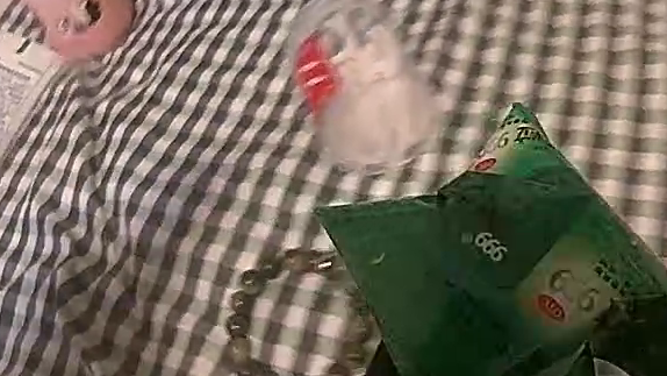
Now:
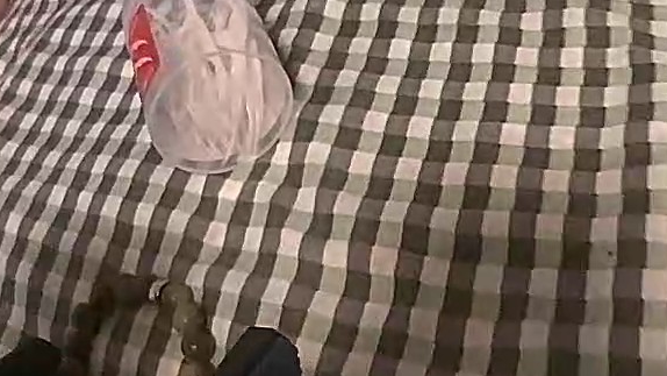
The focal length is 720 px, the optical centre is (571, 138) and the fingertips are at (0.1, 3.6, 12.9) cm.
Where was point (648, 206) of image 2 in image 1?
out of view
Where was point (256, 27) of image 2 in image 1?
[405, 62]
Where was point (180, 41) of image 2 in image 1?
[340, 67]
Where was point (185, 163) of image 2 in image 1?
[341, 165]
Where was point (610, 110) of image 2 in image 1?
out of view
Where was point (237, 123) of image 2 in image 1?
[388, 137]
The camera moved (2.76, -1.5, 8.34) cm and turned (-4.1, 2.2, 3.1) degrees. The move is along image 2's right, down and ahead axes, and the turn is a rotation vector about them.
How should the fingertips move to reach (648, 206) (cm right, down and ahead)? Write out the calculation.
Same point in image 1: out of view, so can't triangulate
Depth: about 24.3 cm
Right of the camera = (x - centre x) * depth / focal length = (648 - 571) * 24.3 / 720 = 2.6 cm
Down from the camera = (y - centre y) * depth / focal length = (206 - 138) * 24.3 / 720 = 2.3 cm
Offset = (right, down, depth) - fingertips = (2.6, 2.3, 24.3) - (0.1, 3.6, 12.9) = (2.5, -1.3, 11.4) cm
Between the fingers? no
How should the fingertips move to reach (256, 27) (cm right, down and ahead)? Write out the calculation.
Same point in image 1: (405, 62)
Lens distortion: too large to triangulate
Depth: about 26.7 cm
Right of the camera: about -12.7 cm
Down from the camera: about -4.5 cm
Offset = (right, down, depth) - fingertips = (-12.7, -4.5, 26.7) - (0.1, 3.6, 12.9) = (-12.8, -8.1, 13.8) cm
Between the fingers? no
